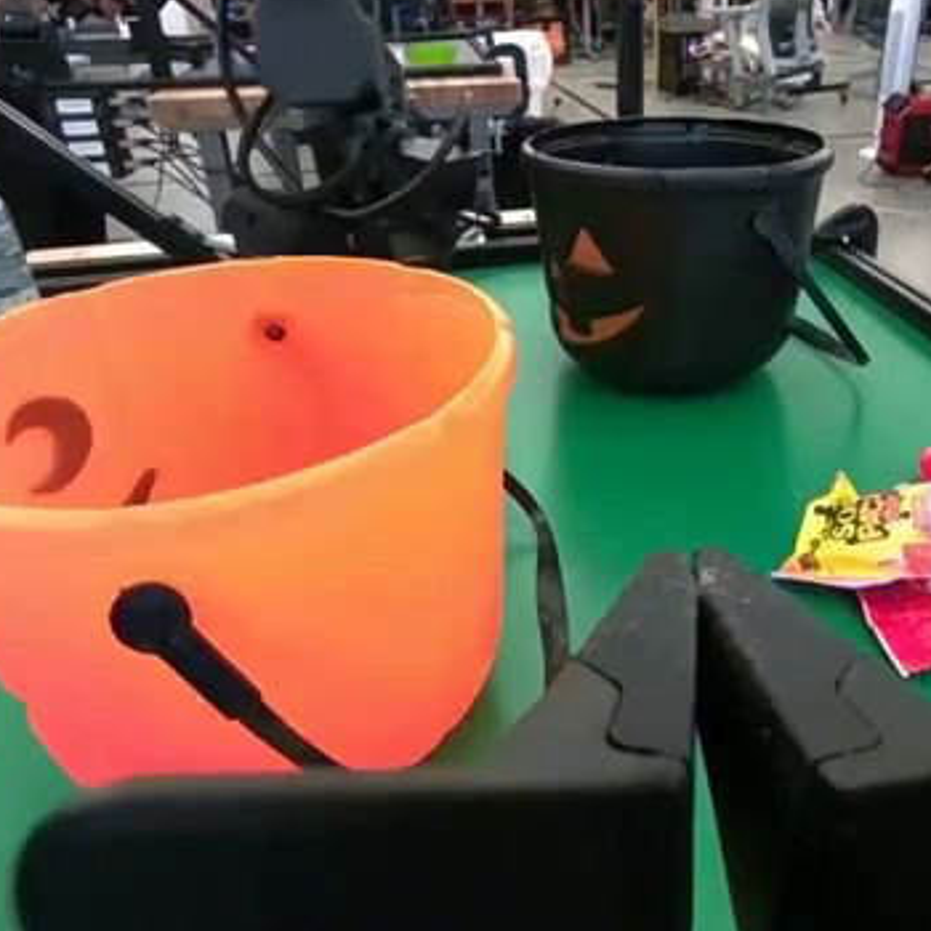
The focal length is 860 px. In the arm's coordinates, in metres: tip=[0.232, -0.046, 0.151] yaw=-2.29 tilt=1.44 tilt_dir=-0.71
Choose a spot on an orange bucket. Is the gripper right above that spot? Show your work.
Orange bucket: pixel (262, 400)
Going straight down, the gripper lands: below the image
Error right in the image ≈ -0.145 m
Error up in the image ≈ 0.221 m
Image right, in the arm's axes = (cos(yaw), sin(yaw)) = (cos(-2.29), sin(-2.29)) = (-0.659, -0.752)
Image up, in the arm's axes = (-sin(yaw), cos(yaw)) = (0.752, -0.659)
Move = error right × image right + error up × image up = -0.145 × (-0.659, -0.752) + 0.221 × (0.752, -0.659) = (0.262, -0.037) m
Goal = tip + move = (0.232, -0.046) + (0.262, -0.037) = (0.494, -0.083) m
Distance to move = √(0.262² + (-0.037)²) = 0.265 m
Lined up (within 0.02 m)? 0.265 ≥ 0.02, so no
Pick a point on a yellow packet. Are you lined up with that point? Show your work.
Yellow packet: pixel (887, 535)
Going straight down, the gripper lands: below the image
Error right in the image ≈ 0.106 m
Error up in the image ≈ 0.208 m
Image right, in the arm's axes = (cos(yaw), sin(yaw)) = (cos(-2.29), sin(-2.29)) = (-0.659, -0.752)
Image up, in the arm's axes = (-sin(yaw), cos(yaw)) = (0.752, -0.659)
Move = error right × image right + error up × image up = 0.106 × (-0.659, -0.752) + 0.208 × (0.752, -0.659) = (0.087, -0.217) m
Goal = tip + move = (0.232, -0.046) + (0.087, -0.217) = (0.319, -0.263) m
Distance to move = √(0.087² + (-0.217)²) = 0.234 m
Lined up (within 0.02 m)? 0.234 ≥ 0.02, so no
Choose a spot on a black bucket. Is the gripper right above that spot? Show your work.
Black bucket: pixel (674, 195)
Going straight down, the gripper lands: below the image
Error right in the image ≈ 0.026 m
Error up in the image ≈ 0.363 m
Image right, in the arm's axes = (cos(yaw), sin(yaw)) = (cos(-2.29), sin(-2.29)) = (-0.659, -0.752)
Image up, in the arm's axes = (-sin(yaw), cos(yaw)) = (0.752, -0.659)
Move = error right × image right + error up × image up = 0.026 × (-0.659, -0.752) + 0.363 × (0.752, -0.659) = (0.256, -0.259) m
Goal = tip + move = (0.232, -0.046) + (0.256, -0.259) = (0.488, -0.305) m
Distance to move = √(0.256² + (-0.259)²) = 0.364 m
Lined up (within 0.02 m)? 0.364 ≥ 0.02, so no
